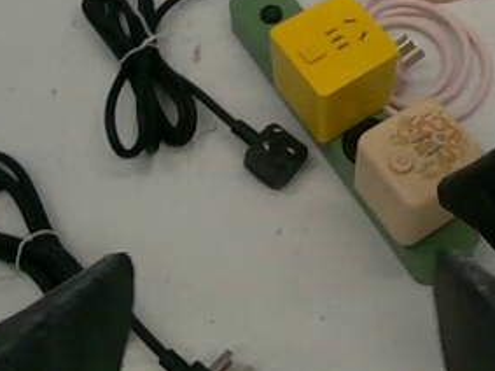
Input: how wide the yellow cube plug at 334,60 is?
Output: 8 cm.
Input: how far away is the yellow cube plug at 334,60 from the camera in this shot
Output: 40 cm.
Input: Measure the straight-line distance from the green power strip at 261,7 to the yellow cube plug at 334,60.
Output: 12 cm.
